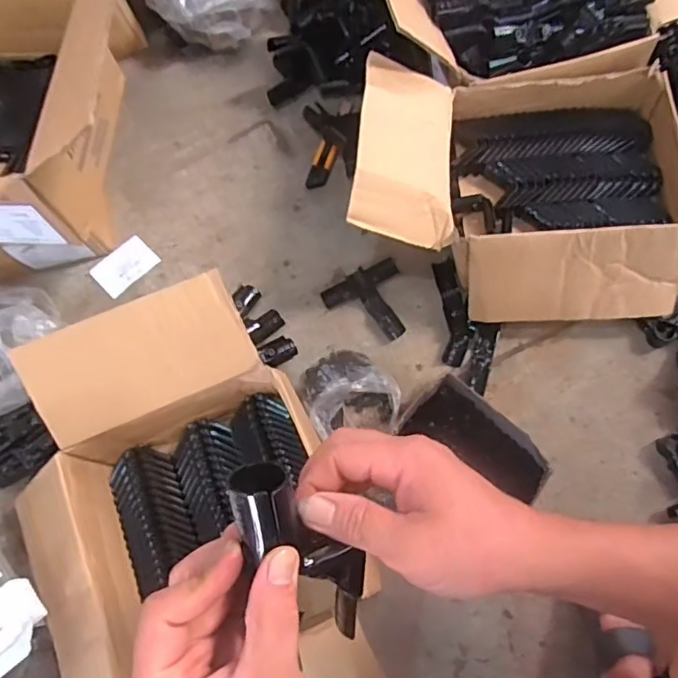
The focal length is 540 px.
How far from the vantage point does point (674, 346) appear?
0.761 metres

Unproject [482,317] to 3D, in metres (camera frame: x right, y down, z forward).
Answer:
(0.213, -0.031, 0.784)

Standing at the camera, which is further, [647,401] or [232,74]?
[232,74]

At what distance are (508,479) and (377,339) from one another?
0.943 ft

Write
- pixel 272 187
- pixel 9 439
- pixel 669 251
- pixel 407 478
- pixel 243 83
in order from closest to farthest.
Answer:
pixel 407 478
pixel 669 251
pixel 9 439
pixel 272 187
pixel 243 83

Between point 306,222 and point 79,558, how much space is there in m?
0.583

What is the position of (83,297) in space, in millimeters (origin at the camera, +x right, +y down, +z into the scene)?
(-413, -64, 956)

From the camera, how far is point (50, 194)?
737 millimetres

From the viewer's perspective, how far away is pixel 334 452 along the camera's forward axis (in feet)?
1.005

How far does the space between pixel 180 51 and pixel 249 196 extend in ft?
1.274

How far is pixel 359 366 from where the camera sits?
808 millimetres

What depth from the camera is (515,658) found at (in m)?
0.660

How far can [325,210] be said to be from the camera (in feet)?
3.068

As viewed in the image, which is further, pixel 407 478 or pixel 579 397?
pixel 579 397

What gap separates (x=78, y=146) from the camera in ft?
2.646

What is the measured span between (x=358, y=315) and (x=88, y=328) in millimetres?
370

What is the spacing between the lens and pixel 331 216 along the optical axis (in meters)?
0.927

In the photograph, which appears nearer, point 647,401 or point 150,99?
point 647,401

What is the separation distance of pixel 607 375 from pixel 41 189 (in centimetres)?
79.4

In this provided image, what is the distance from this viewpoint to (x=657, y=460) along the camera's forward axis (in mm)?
711

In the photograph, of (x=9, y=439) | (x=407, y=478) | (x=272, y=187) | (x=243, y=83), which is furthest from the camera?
(x=243, y=83)

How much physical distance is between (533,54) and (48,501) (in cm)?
93.9

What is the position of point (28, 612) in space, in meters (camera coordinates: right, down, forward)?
(-0.326, 0.293, 0.599)
